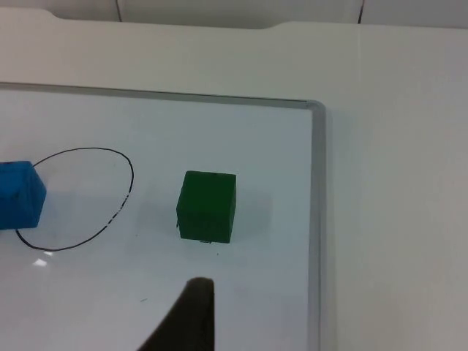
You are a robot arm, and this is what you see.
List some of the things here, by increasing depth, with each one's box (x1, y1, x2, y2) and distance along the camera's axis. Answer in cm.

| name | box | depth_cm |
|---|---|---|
| green cube | [176, 171, 236, 243] | 39.3 |
| whiteboard | [0, 89, 315, 351] | 39.8 |
| blue cube | [0, 161, 46, 230] | 42.7 |

